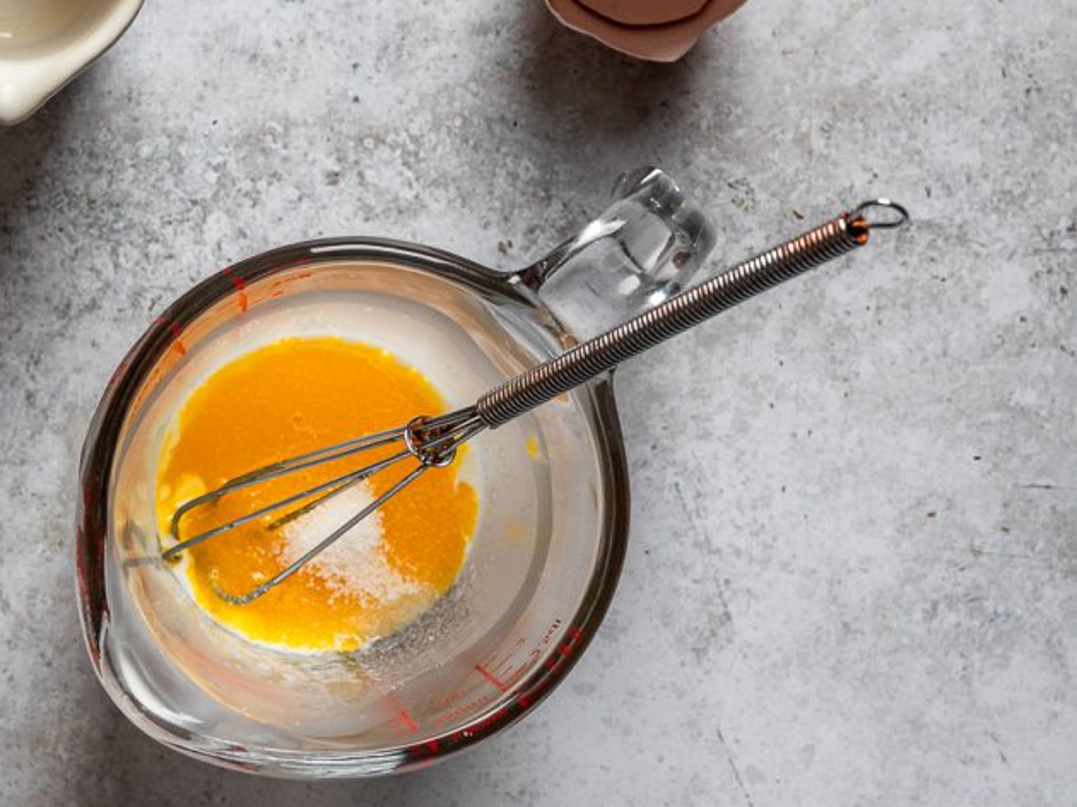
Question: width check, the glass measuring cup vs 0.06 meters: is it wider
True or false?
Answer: true

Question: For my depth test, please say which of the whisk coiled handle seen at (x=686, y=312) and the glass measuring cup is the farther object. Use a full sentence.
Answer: Given the whisk coiled handle seen at (x=686, y=312) and the glass measuring cup, the farther one from the lens is the glass measuring cup.

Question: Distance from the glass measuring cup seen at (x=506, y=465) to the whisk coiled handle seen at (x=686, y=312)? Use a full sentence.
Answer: Measured in 3D, the distance from the whisk coiled handle seen at (x=686, y=312) to the glass measuring cup seen at (x=506, y=465) is 0.124 meters.

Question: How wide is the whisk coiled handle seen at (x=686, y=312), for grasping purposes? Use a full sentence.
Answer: To fit around the whisk coiled handle seen at (x=686, y=312), the fingers should spread 0.006 meters.

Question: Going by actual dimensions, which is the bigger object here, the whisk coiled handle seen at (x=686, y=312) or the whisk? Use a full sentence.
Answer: Between the whisk and the whisk coiled handle seen at (x=686, y=312), the bigger item is the whisk.

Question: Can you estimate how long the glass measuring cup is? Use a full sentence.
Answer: Tip to tip, the glass measuring cup measures about 0.162 meters.

